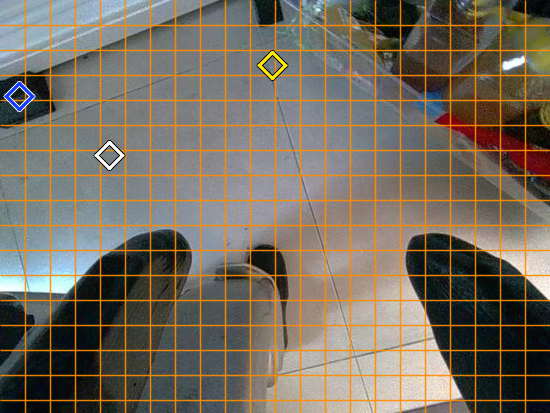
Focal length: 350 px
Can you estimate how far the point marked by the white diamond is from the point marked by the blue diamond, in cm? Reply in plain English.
It's about 18.2 cm.
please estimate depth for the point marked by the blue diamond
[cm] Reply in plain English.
62.1 cm, roughly.
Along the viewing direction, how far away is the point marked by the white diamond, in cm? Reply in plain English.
Its depth is about 64.6 cm.
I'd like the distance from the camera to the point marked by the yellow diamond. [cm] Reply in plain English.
Close to 60.2 cm.
